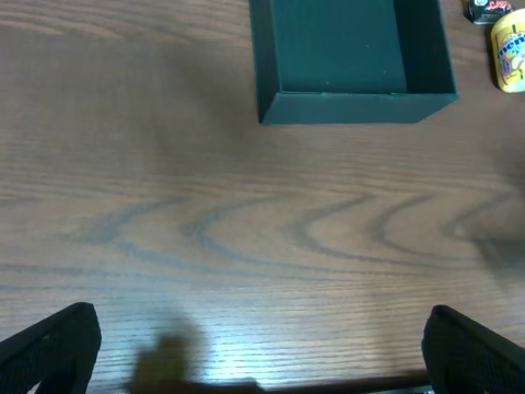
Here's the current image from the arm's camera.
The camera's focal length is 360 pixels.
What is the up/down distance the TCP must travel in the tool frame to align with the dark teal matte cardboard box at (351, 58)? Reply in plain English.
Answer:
3.4 cm up in the wrist view.
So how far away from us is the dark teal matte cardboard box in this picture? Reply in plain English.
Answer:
Around 44.4 cm.
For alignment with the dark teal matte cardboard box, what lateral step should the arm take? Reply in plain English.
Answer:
Around 11.7 cm to the right.
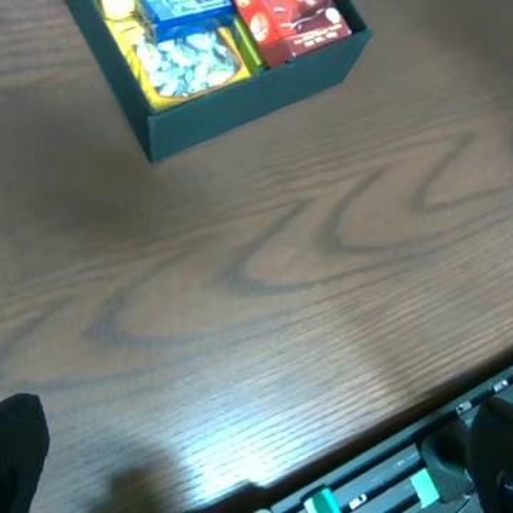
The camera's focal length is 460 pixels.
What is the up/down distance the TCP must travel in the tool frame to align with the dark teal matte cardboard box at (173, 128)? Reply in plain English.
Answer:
0.4 cm up in the wrist view.
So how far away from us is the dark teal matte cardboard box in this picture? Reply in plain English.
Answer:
Around 35.9 cm.
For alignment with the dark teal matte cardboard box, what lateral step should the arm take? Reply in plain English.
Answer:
Around 6.3 cm to the left.
